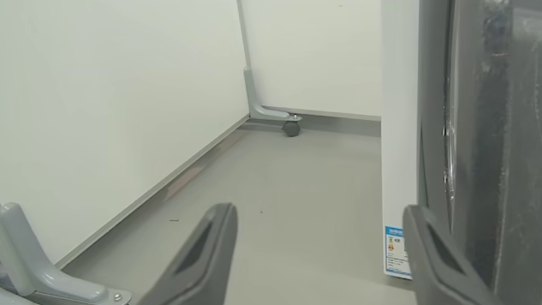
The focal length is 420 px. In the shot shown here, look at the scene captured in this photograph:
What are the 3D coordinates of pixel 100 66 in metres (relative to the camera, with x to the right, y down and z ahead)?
(-0.367, -0.187, 0.987)

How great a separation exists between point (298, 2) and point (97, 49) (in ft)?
1.997

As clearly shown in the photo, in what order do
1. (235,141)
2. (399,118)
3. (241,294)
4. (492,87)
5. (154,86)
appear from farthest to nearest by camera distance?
(235,141) > (154,86) > (241,294) > (399,118) > (492,87)

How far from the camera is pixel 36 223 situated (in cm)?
88.0

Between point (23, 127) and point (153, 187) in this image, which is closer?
point (23, 127)

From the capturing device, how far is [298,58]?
1388 mm

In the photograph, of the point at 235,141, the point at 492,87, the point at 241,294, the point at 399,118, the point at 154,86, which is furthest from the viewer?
the point at 235,141

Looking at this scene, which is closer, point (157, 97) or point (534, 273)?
point (534, 273)

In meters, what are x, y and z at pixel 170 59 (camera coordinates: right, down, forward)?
(-0.259, -0.245, 1.177)

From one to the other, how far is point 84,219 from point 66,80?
29.9cm

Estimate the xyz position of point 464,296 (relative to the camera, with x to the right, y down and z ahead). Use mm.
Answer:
(36, 27, 72)

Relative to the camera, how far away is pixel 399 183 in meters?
0.686

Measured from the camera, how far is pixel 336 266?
2.858 ft

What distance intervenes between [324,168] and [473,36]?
116.1cm

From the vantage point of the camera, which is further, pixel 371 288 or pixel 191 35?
pixel 191 35

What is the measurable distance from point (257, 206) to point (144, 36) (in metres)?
0.511

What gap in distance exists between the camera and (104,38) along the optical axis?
38.92 inches

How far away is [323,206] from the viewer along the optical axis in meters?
1.096

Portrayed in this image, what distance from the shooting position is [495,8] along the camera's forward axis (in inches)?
5.18

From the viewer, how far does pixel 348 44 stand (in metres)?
1.279

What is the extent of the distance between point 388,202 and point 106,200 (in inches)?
26.06

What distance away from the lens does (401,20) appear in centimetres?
57.2

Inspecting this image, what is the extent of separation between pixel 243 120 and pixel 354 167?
46.0 cm
